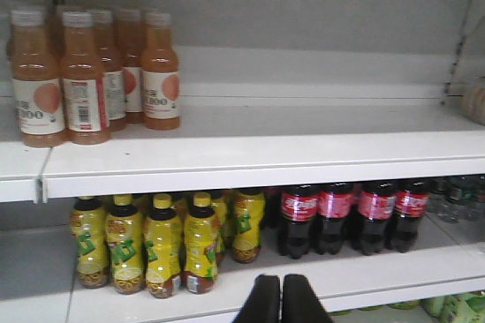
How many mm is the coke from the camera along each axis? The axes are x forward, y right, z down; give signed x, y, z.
(909, 36, 5)
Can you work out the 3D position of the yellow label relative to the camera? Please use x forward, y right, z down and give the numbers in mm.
(783, -145, 63)
